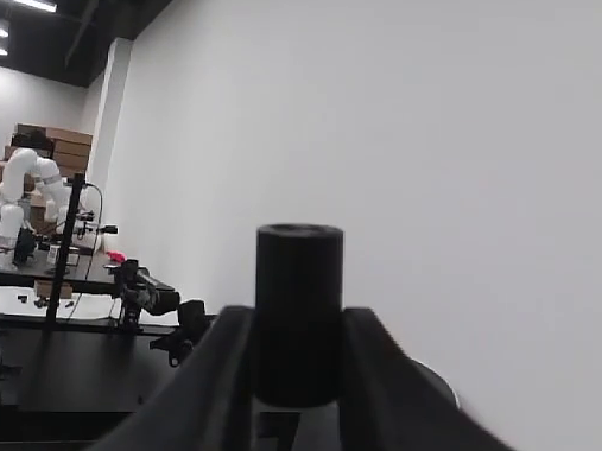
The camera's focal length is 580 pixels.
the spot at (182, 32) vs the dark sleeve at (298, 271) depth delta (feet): 10.9
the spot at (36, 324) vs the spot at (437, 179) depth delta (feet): 2.6
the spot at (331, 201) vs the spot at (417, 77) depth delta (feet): 0.8
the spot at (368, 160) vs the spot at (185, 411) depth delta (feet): 4.8
